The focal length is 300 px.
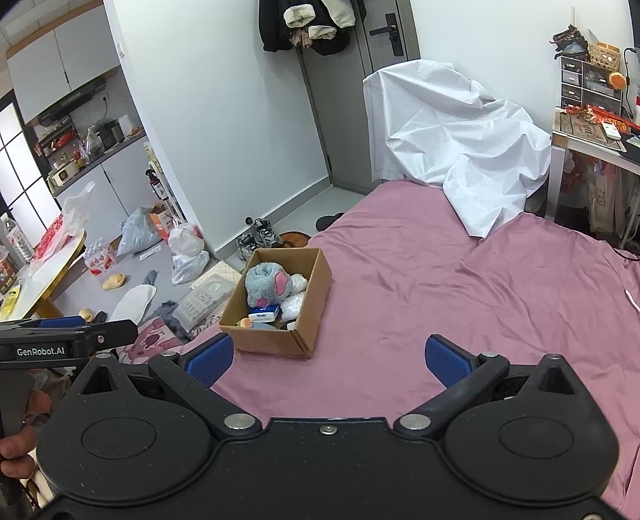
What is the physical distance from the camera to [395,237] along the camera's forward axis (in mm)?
699

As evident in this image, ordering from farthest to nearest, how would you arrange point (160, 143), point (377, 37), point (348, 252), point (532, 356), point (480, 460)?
point (160, 143), point (377, 37), point (348, 252), point (532, 356), point (480, 460)

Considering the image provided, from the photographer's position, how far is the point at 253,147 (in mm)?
1502

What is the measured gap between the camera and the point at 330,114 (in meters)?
1.604

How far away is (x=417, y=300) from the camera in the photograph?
0.545 meters

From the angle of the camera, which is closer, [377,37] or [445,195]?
[445,195]

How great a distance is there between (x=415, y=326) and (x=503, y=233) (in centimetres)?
32.4

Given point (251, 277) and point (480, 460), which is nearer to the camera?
point (480, 460)

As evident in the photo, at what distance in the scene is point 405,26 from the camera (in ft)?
3.059

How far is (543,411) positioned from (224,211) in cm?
163.8

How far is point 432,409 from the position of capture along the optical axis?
61 mm

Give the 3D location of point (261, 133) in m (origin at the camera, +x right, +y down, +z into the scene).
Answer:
(-0.362, -0.719, 1.503)

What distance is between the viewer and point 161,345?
3.563ft

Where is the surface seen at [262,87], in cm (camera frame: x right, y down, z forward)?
(-35.3, -95.1, 138.1)

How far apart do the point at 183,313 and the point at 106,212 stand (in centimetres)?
152.7

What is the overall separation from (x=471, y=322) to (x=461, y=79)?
2.843 ft

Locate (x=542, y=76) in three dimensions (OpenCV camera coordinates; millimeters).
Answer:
(749, -655, 682)

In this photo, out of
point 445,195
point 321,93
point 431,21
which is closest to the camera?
point 445,195

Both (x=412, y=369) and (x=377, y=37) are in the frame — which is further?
(x=377, y=37)

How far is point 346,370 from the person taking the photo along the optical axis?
1.564ft

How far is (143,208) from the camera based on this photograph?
2011mm

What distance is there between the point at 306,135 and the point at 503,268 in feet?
4.904

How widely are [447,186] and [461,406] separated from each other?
81.3 cm
